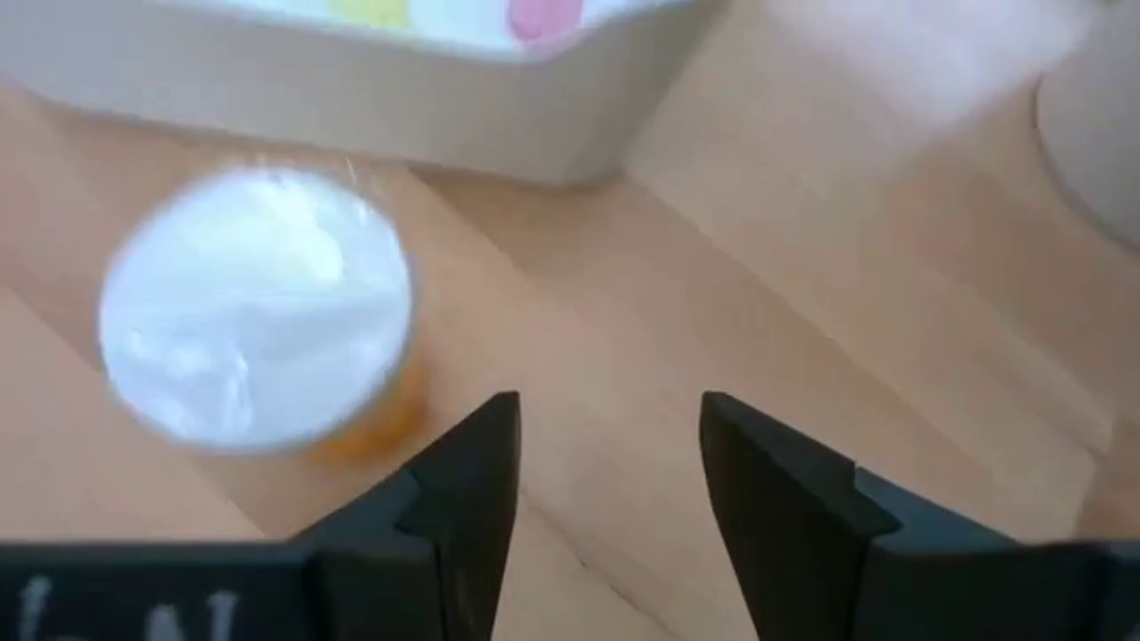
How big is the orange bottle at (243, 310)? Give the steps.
Actual size ≈ 4.6 cm
Opposite edges: (98, 310), (412, 310)
Size in the image = 412 - 98 = 314 px
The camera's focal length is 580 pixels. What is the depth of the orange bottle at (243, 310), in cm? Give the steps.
Depth = focal length * actual size / size in the image = 580 * 4.6 / 314 = 8.5 cm
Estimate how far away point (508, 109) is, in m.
0.138
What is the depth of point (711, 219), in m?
0.182
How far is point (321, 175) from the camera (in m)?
0.167
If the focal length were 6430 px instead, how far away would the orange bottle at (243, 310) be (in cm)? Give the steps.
Depth = focal length * actual size / size in the image = 6430 * 4.6 / 314 = 94.2 cm
